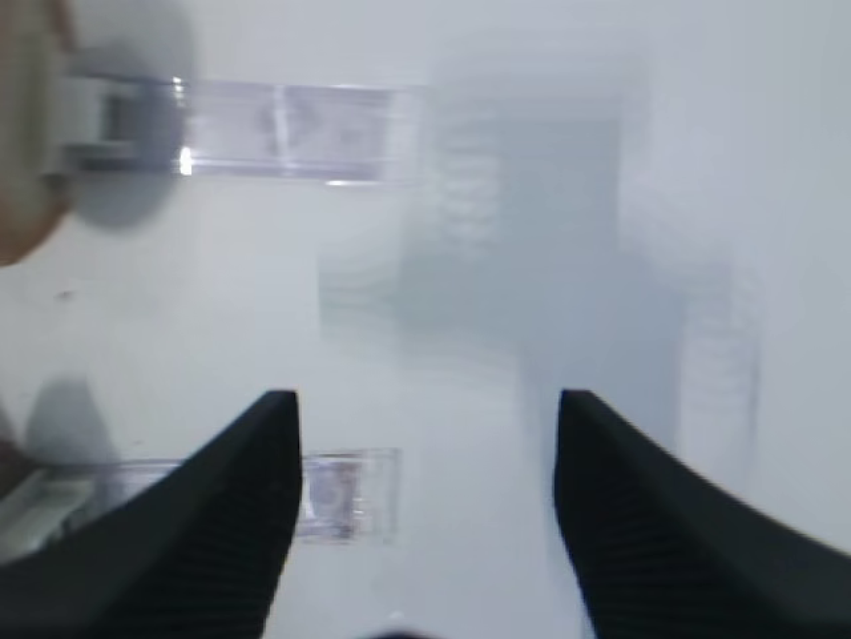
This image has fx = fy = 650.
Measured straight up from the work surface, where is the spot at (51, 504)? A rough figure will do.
0.02 m.

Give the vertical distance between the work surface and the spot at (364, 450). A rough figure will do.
0.00 m.

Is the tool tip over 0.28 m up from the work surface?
Nope.

